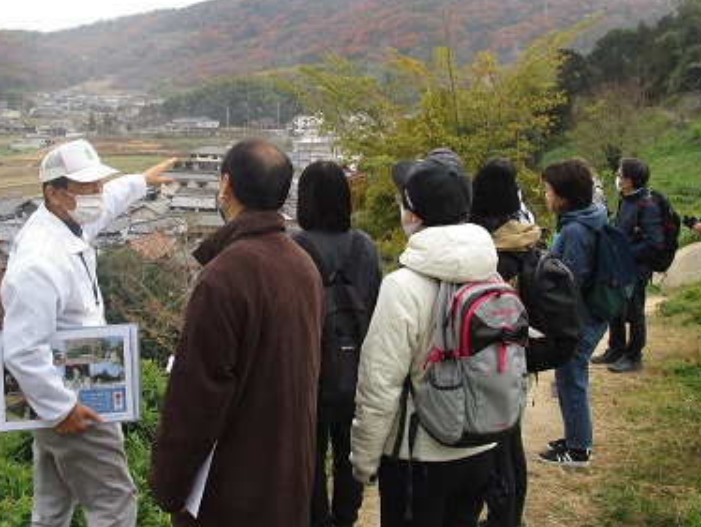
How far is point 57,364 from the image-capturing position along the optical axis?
225 cm

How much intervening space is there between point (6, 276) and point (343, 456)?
1.58 metres

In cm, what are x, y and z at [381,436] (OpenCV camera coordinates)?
(8, 49, 222)

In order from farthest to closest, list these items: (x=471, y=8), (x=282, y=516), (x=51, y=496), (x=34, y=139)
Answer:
(x=471, y=8)
(x=34, y=139)
(x=51, y=496)
(x=282, y=516)

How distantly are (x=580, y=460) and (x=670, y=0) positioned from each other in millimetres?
46046

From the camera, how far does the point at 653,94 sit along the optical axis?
29.8 m

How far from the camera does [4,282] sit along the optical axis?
2162mm

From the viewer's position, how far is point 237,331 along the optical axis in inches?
71.1

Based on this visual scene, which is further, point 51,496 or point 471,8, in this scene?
point 471,8

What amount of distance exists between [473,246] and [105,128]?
94.0 feet

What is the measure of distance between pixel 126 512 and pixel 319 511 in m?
1.00

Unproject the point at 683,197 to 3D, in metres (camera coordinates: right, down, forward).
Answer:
(7.41, -1.52, 17.57)

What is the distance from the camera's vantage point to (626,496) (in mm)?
3604

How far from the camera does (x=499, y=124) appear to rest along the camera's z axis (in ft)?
33.4

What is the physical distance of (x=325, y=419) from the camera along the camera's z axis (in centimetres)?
278

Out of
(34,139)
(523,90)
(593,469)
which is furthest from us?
(34,139)

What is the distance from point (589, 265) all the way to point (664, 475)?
40.3 inches

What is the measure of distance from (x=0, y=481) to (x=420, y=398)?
75.1 inches

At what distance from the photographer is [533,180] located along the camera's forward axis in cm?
1000

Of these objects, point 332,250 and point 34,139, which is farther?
point 34,139

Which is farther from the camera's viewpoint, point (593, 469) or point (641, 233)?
point (641, 233)

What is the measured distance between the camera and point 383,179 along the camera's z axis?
951cm

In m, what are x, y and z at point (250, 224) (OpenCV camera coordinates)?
(-0.26, -0.10, 1.94)
